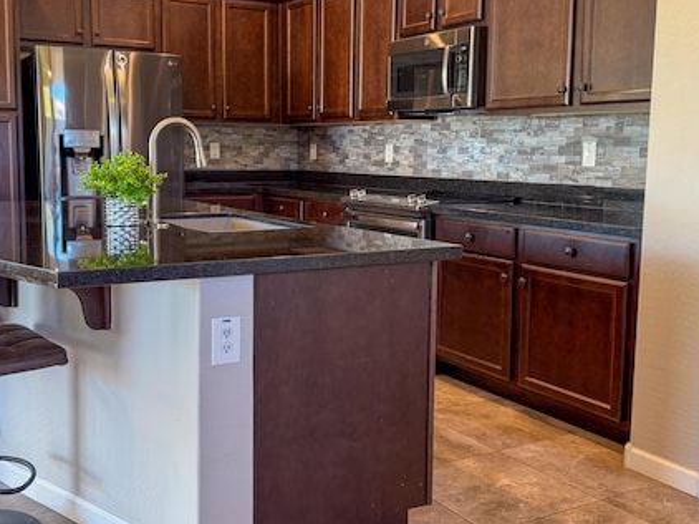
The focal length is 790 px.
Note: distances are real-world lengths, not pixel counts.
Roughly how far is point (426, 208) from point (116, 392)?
211 centimetres

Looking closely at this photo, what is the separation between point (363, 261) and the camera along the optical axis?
2.08m

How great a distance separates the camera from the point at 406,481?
2.32 m

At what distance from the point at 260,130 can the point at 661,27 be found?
366 centimetres

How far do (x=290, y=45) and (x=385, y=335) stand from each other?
3816 millimetres

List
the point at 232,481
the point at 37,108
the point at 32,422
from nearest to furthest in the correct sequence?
the point at 232,481, the point at 32,422, the point at 37,108

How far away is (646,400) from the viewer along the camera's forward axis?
2938mm

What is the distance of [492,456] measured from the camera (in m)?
3.06

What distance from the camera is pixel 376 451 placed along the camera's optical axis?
2.24 m

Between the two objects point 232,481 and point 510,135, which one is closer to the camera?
point 232,481

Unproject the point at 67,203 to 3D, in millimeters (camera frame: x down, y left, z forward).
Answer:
(-238, 1145, 3111)

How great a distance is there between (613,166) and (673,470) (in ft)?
4.87

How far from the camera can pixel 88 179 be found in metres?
2.38

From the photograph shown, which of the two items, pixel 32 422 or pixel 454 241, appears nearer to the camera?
pixel 32 422

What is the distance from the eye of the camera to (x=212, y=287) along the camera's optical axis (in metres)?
1.85

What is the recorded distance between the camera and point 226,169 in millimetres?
5871

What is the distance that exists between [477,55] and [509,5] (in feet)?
0.91

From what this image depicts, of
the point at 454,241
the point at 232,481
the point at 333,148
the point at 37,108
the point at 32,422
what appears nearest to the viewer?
the point at 232,481

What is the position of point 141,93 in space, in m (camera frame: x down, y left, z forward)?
(-1.03, 1.27, 4.70)

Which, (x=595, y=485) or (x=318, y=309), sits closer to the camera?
(x=318, y=309)

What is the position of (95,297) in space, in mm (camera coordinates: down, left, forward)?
(92, 652, 1980)

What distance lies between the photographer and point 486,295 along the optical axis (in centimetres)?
365

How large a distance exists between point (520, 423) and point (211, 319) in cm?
197
